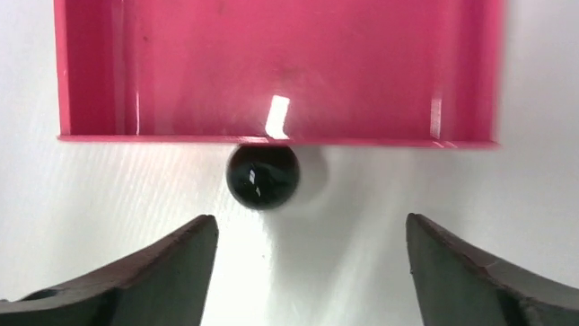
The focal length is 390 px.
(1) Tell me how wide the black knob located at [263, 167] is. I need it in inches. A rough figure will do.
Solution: 1 in.
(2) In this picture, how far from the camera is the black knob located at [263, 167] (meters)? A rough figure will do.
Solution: 0.15 m.
